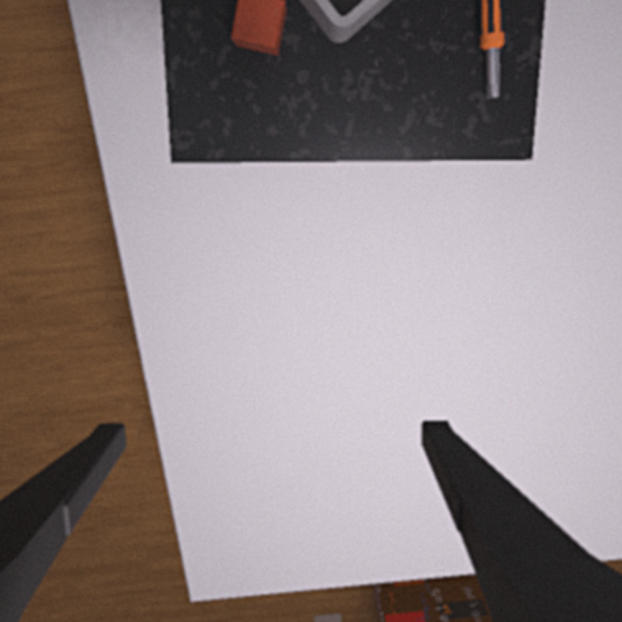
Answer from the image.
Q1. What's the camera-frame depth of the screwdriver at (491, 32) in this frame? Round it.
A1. Close to 0.41 m.

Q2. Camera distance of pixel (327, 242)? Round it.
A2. I'd say 0.47 m.

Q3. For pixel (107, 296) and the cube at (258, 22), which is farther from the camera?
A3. That's pixel (107, 296).

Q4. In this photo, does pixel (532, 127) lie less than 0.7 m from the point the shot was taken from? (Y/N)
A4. Y

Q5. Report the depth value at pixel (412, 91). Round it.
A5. About 0.43 m from the camera.

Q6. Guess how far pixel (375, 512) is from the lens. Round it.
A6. 0.55 m or so.

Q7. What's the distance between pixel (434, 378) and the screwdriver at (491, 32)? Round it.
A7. Looks like 0.29 m.

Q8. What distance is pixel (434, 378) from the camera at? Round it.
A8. Pixel (434, 378) sits about 0.51 m away.

